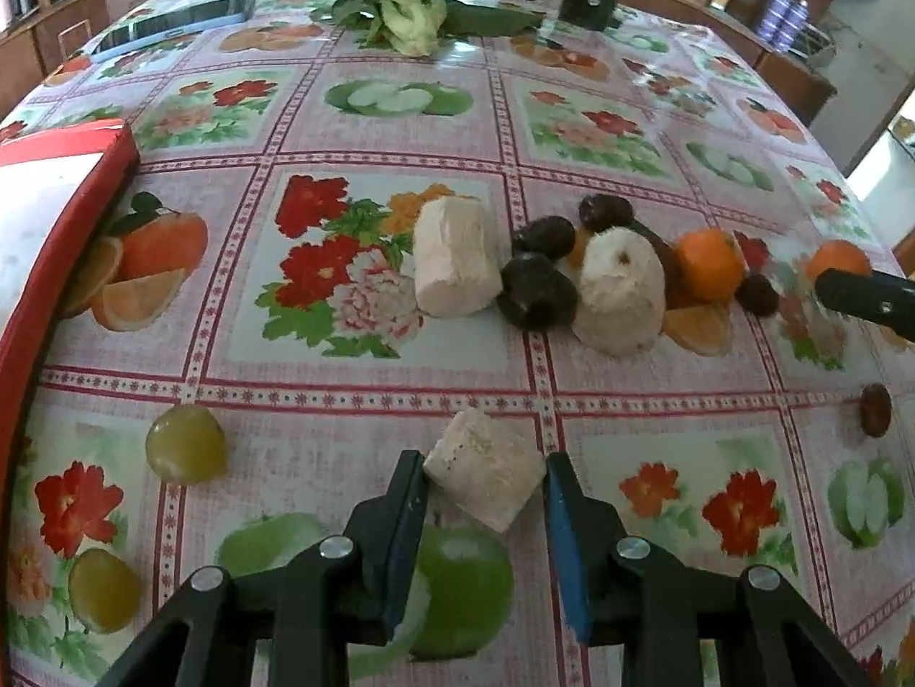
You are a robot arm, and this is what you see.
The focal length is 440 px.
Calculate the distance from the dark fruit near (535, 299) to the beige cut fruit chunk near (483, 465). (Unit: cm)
6.0
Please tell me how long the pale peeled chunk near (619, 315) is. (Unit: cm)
4.5
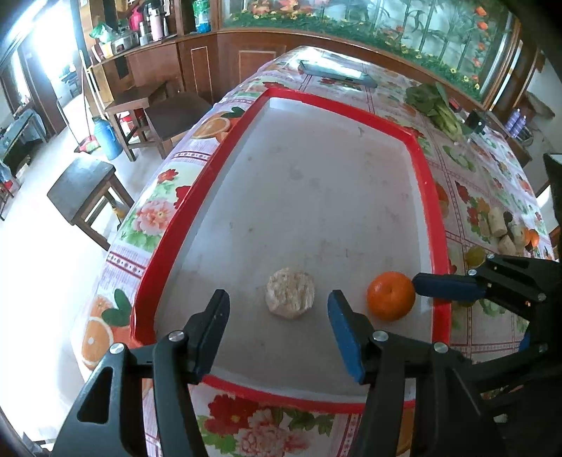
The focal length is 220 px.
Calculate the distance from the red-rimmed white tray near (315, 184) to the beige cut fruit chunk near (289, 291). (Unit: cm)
10.6
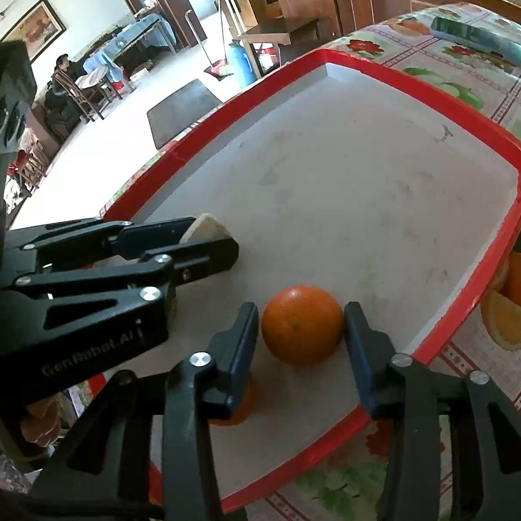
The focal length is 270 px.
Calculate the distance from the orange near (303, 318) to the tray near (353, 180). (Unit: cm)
9.4
